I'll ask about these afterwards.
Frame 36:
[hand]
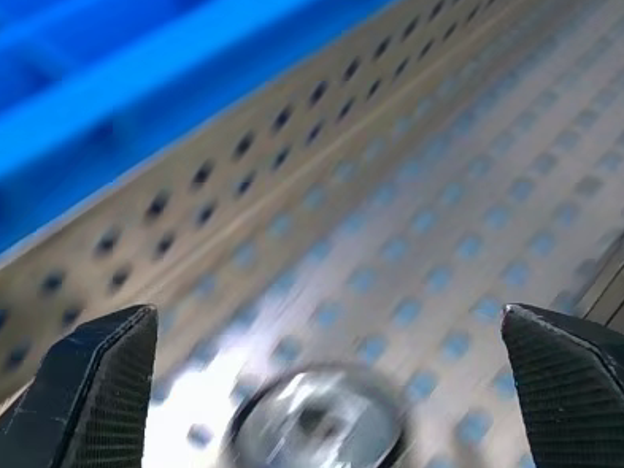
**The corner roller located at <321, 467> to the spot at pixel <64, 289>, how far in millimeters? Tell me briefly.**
Just about 71 millimetres.

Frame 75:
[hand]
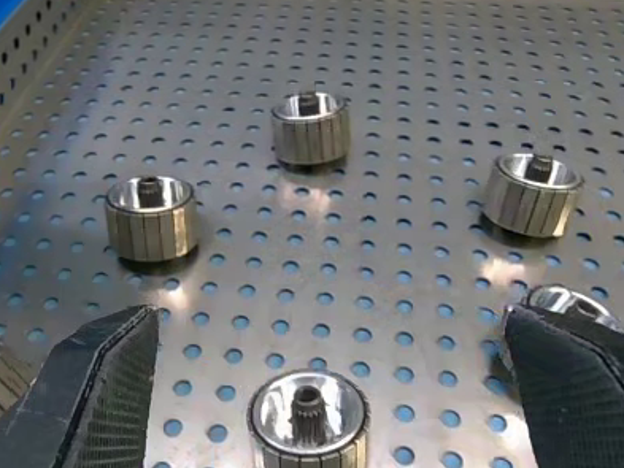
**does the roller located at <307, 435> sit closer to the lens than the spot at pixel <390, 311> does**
yes

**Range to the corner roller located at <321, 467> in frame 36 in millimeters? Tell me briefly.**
Approximately 121 millimetres.

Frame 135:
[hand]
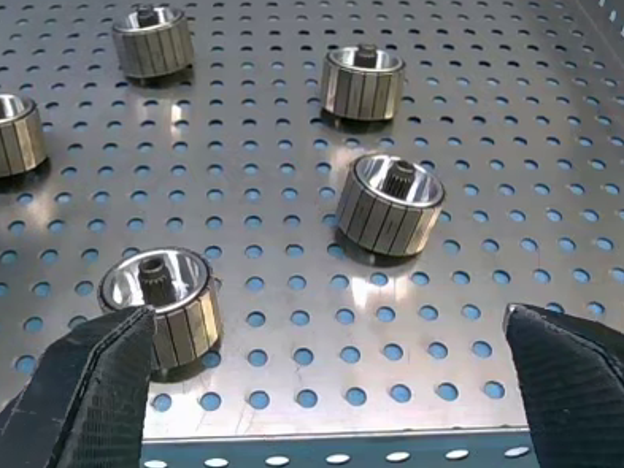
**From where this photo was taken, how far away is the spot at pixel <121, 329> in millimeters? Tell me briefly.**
Close to 89 millimetres.

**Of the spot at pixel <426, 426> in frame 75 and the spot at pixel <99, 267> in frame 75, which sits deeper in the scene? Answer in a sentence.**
I'd go with the spot at pixel <99, 267> in frame 75.

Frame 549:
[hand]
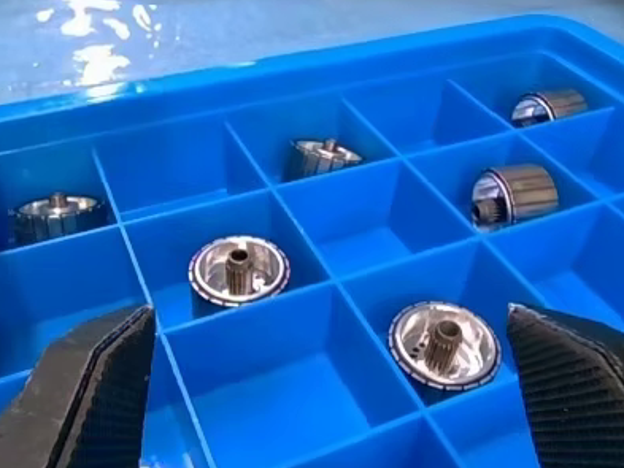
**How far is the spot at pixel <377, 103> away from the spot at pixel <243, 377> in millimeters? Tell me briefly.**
About 142 millimetres, straight-line.

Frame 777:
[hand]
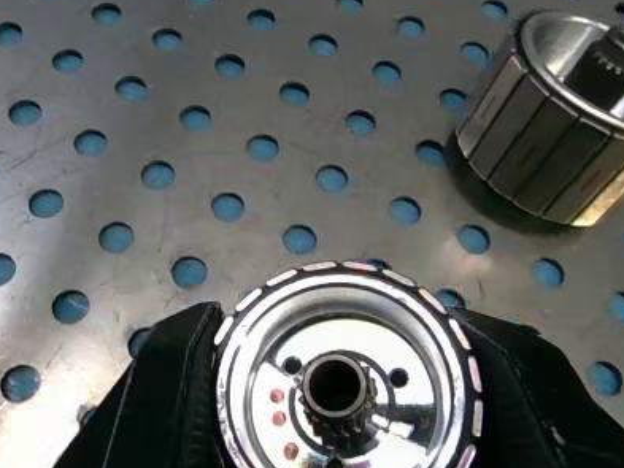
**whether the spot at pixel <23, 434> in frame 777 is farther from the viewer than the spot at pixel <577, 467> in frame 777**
yes

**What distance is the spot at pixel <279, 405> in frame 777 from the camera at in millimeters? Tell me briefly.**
Roughly 84 millimetres from the viewpoint.

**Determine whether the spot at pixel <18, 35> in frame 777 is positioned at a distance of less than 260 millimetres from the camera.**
yes

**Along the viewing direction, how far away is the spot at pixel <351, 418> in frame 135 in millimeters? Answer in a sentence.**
The spot at pixel <351, 418> in frame 135 sits about 190 millimetres away.

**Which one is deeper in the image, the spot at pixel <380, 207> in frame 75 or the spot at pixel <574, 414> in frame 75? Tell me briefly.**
the spot at pixel <380, 207> in frame 75

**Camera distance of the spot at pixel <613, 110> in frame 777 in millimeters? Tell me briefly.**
Maybe 118 millimetres.

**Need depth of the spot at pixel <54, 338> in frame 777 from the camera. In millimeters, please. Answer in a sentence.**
The depth is 107 millimetres.

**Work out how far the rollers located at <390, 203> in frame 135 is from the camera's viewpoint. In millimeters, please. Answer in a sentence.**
The camera is 215 millimetres from the rollers located at <390, 203> in frame 135.

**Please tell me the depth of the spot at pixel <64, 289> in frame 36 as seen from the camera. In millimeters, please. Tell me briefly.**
142 millimetres.

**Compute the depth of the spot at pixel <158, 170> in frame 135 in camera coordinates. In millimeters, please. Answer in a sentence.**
Its depth is about 257 millimetres.

